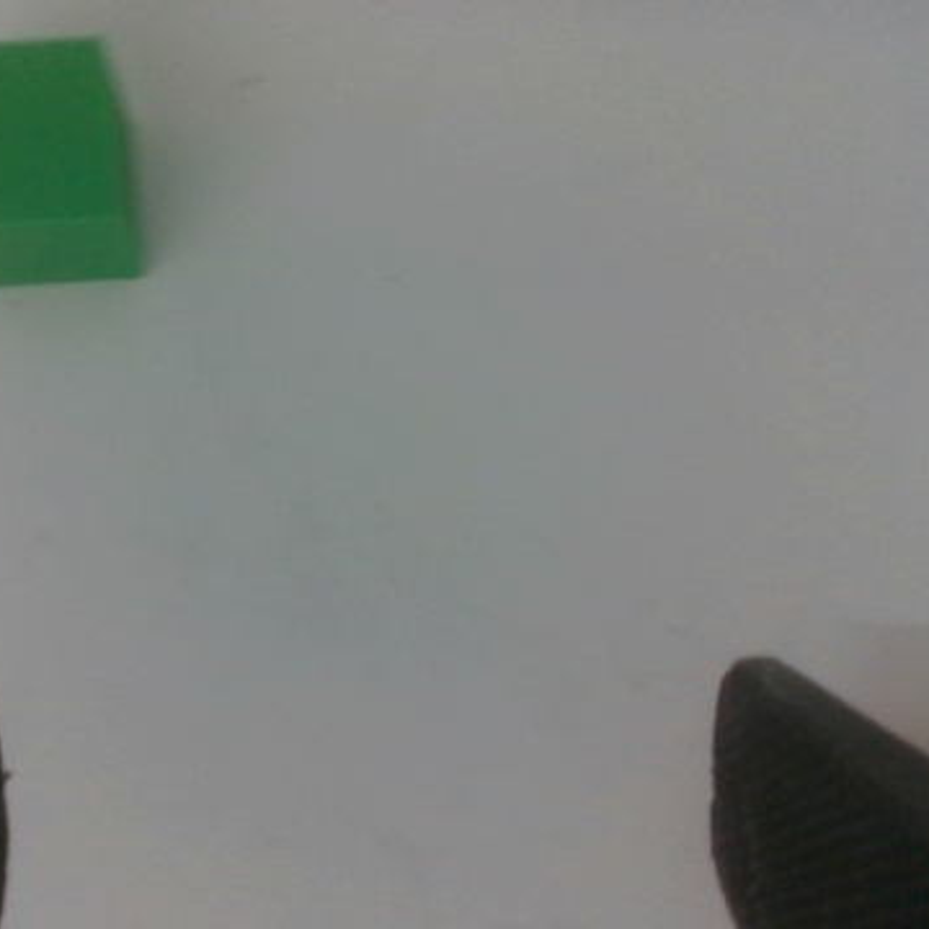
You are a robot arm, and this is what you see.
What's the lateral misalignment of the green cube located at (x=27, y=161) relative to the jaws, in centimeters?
Left 8.4 centimeters
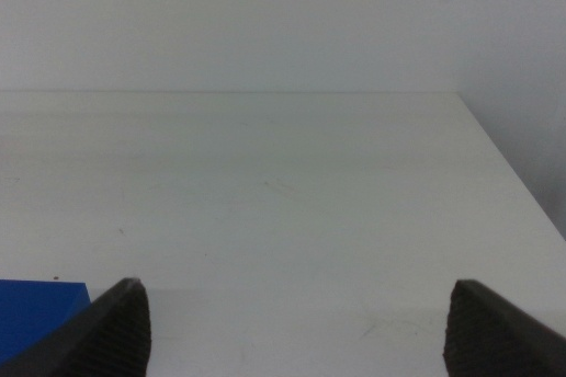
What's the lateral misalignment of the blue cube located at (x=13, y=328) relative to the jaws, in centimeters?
Left 13.1 centimeters
